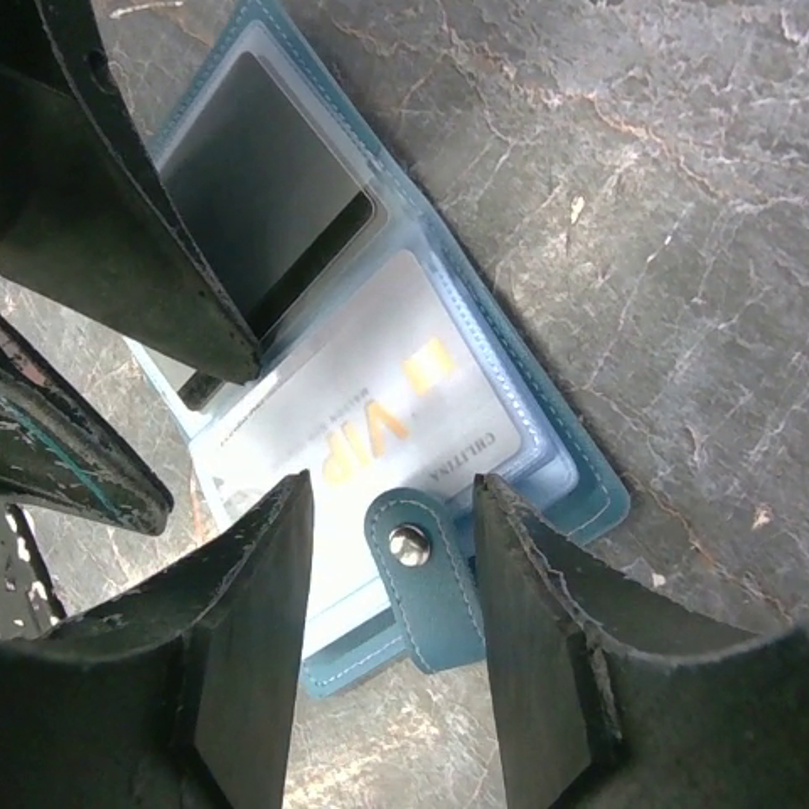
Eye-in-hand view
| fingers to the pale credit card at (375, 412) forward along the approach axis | 2.5 cm |
